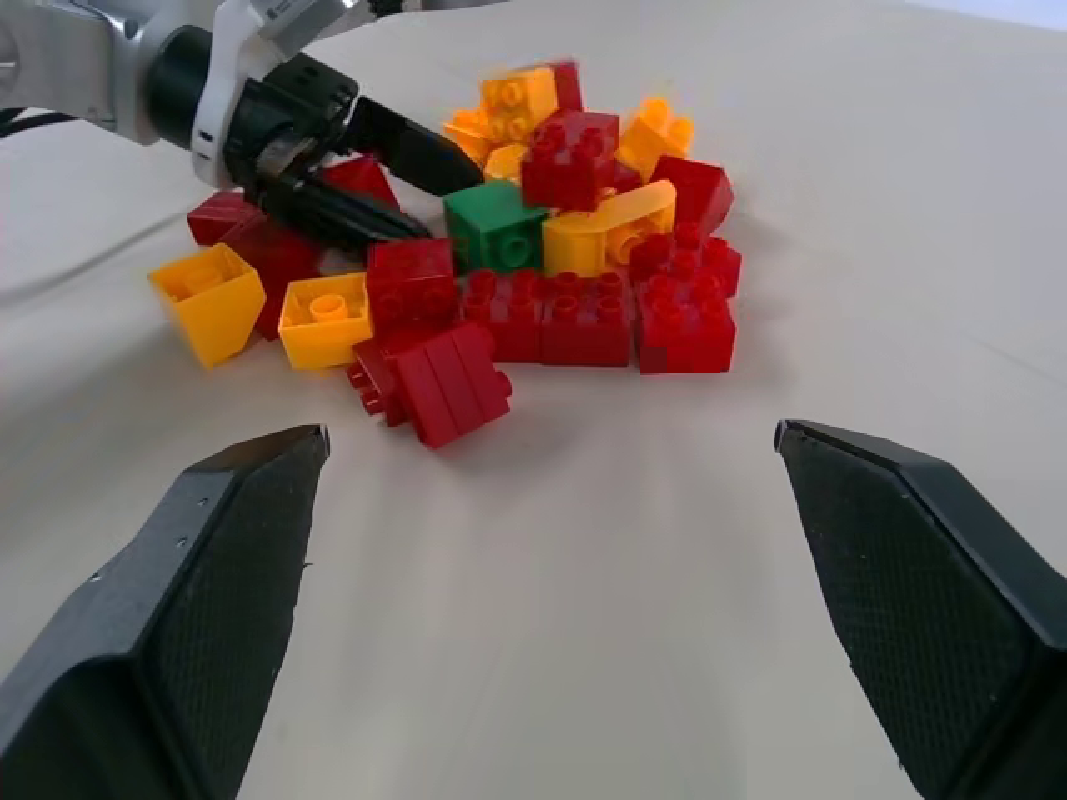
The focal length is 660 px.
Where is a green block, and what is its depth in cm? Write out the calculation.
Position in the image: (494, 232)
Endpoints: (450, 235), (544, 219)
Span in the image = √((544 - 450)² + (235 - 219)²) = 95 px
Actual span ≈ 4.1 cm
Depth = focal length · actual span / span in the image = 660 · 4.1 / 95 = 28.5 cm
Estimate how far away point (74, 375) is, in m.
0.275
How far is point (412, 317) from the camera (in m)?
0.245
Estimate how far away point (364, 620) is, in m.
0.181
